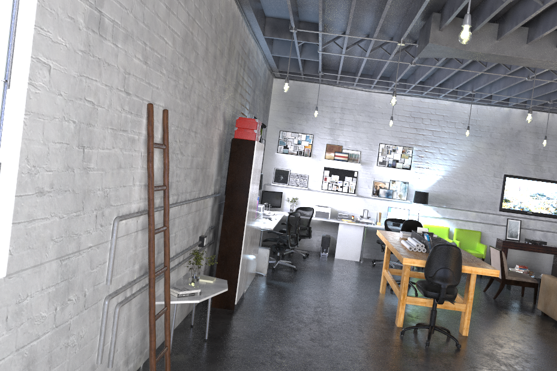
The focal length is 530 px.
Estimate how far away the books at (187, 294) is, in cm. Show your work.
Endpoints: (170, 292), (200, 294)
True size ~ 27.3 cm
Size in the image = sqrt((200 - 170)**2 + (294 - 292)**2) = 30 px
Depth = focal length * true size / size in the image = 530 * 27.3 / 30 = 482.3 cm
